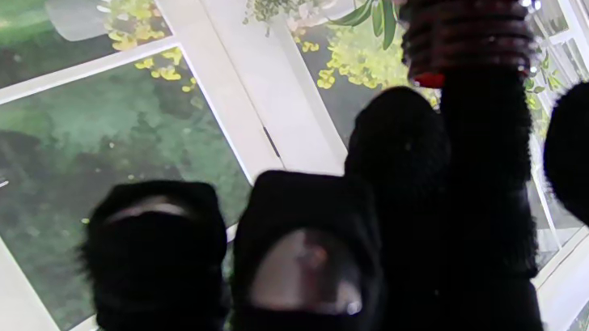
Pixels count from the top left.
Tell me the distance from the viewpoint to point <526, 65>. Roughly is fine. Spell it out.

Eight centimetres

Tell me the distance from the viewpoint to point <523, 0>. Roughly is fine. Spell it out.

Eight centimetres

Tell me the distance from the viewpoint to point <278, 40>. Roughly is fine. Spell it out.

Fifty-four centimetres

